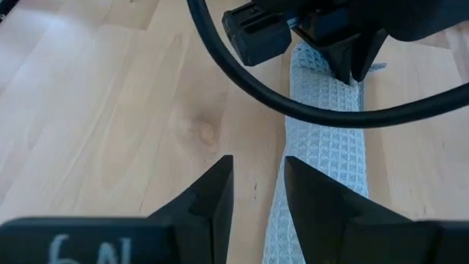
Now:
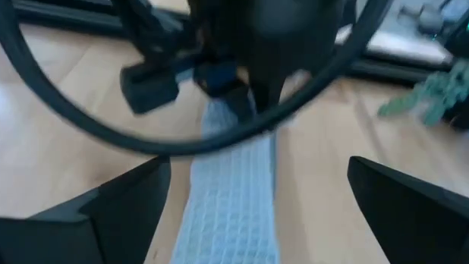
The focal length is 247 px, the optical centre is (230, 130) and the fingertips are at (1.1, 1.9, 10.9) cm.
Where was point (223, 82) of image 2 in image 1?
[331, 30]
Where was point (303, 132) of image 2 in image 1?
[392, 81]
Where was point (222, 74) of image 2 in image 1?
[331, 22]
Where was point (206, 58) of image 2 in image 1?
[317, 4]
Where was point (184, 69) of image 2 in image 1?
[294, 15]
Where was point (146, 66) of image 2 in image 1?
[255, 11]
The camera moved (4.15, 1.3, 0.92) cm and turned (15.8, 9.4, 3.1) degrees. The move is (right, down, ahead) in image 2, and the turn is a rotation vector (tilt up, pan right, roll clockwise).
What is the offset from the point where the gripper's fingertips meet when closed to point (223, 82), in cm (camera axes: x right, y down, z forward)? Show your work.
In image 1: (331, 30)
Lens distortion: small
Without the rotation = (331, 30) rotated by (-15.8, -9.4, -3.1) degrees = (278, 102)
Shift in x = 278 - 223 = 55 px
Pixels from centre = 278 - 230 = 48 px
Depth = (focal length * move right - pixels from centre * move ahead) / shift = (247 * 4.15 - 48 * 0.92) / 55 = (1025.05 - 44.16) / 55 = 980.89 / 55 = 17.8 cm
Right of the camera = (x - centre x) * depth / focal length = (223 - 230) * 17.8 / 247 = -0.5 cm
Down from the camera = (y - centre y) * depth / focal length = (82 - 130) * 17.8 / 247 = -3.5 cm
From the fingertips = (right, down, depth) - fingertips = (-0.5, -3.5, 17.8) - (1.1, 1.9, 10.9) = (-1.6, -5.4, 6.9) cm
Between the fingers? no
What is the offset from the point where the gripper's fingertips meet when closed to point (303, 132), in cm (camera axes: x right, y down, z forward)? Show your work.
In image 1: (392, 81)
Lens distortion: small, but the point shifts too little to triangulate reliably
Depth by eye: about 26.9 cm
Right of the camera = (x - centre x) * depth / focal length = (303 - 230) * 26.9 / 247 = 8.0 cm
Down from the camera = (y - centre y) * depth / focal length = (132 - 130) * 26.9 / 247 = 0.2 cm
From the fingertips = (right, down, depth) - fingertips = (8.0, 0.2, 26.9) - (1.1, 1.9, 10.9) = (6.9, -1.7, 16.0) cm
Between the fingers? no
